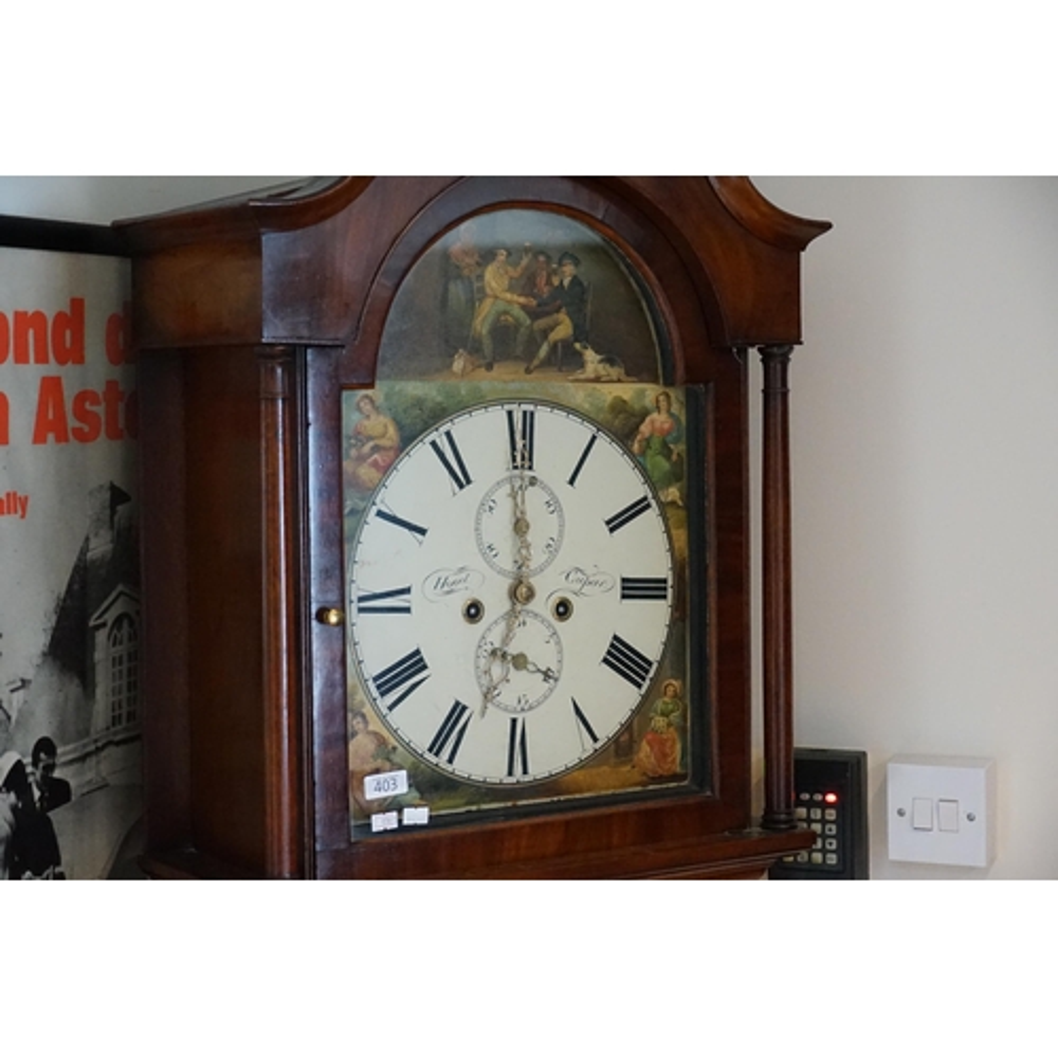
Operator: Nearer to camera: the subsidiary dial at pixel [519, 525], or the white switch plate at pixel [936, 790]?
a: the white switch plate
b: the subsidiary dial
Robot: b
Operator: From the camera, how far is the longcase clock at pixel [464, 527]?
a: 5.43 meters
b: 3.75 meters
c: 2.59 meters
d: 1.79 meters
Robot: d
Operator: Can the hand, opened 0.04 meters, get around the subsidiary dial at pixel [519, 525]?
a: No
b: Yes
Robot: a
